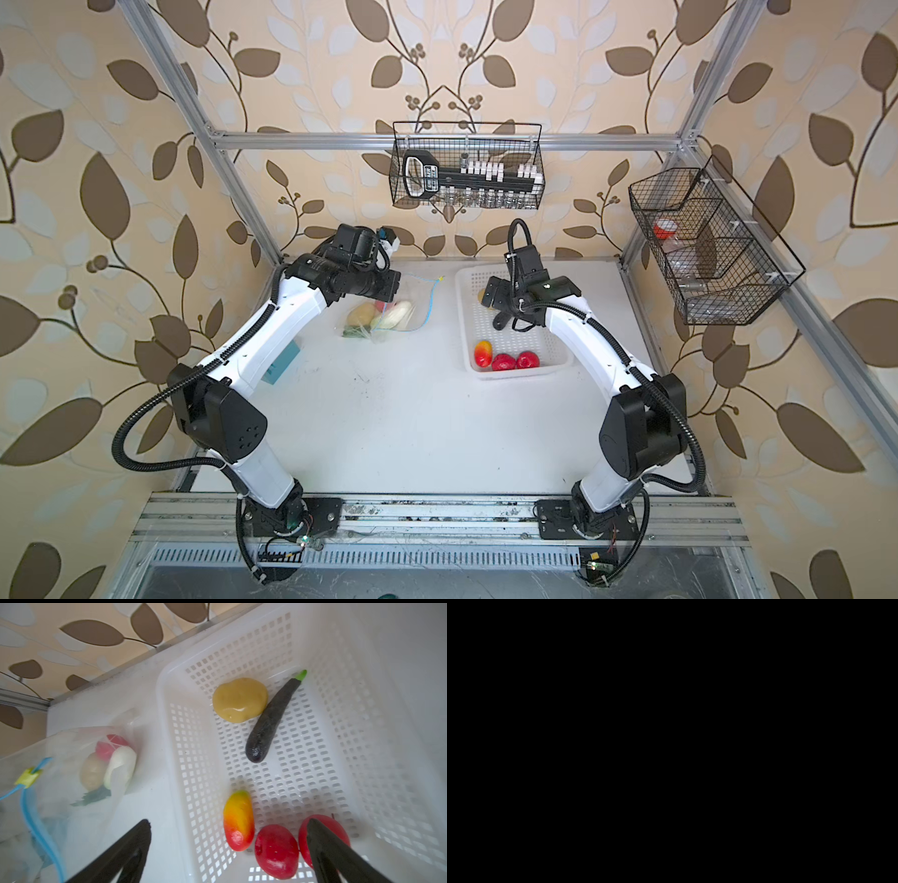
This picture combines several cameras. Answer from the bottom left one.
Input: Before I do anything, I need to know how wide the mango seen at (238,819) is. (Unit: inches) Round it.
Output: Something like 2 inches.
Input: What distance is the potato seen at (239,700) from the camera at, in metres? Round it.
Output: 0.25 metres, roughly.
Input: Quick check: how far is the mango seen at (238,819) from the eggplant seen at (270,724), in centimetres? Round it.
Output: Around 14 centimetres, point to point.
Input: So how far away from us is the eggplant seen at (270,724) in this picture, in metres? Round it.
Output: 0.24 metres.
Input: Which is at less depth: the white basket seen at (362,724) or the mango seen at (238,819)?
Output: Should be the white basket.
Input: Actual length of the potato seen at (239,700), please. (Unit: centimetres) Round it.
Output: 9 centimetres.
